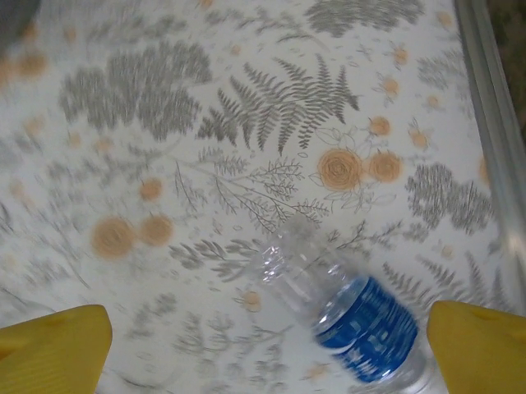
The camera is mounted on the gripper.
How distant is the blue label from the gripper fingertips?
approximately 16.7 centimeters
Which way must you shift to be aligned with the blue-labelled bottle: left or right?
right
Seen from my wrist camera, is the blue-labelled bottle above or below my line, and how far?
down: 10.8 centimeters
